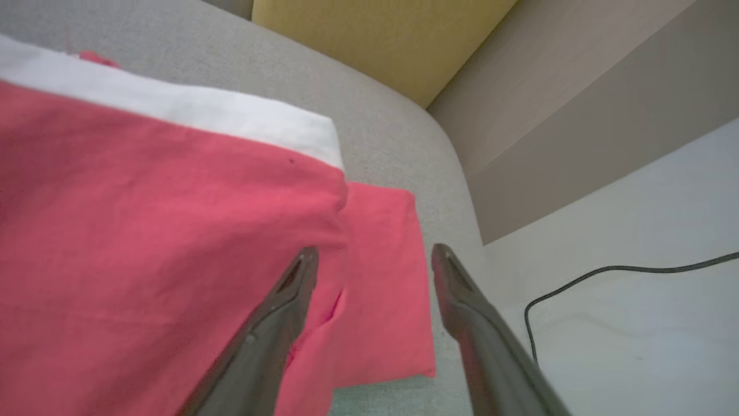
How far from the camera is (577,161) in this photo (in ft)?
1.34

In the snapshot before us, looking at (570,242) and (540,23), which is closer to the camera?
(540,23)

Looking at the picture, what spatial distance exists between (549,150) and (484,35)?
7.33 inches

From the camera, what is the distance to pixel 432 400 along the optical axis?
19.9cm

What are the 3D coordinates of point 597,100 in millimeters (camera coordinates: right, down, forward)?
(257, -147, 312)

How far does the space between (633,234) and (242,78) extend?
584mm

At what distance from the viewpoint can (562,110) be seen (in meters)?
0.32

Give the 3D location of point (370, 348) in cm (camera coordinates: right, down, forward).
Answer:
(0.0, 7.2, 17.4)

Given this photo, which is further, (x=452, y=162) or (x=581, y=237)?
(x=581, y=237)

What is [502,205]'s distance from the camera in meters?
0.50

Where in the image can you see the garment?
(161,231)

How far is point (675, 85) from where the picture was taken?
11.49 inches

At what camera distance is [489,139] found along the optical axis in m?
0.40

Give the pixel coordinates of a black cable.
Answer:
(611, 268)

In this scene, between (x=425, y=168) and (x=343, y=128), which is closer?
(x=343, y=128)

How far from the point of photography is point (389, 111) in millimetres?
355

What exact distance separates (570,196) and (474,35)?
1.042 feet

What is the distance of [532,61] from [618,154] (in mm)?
194

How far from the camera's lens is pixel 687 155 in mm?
400
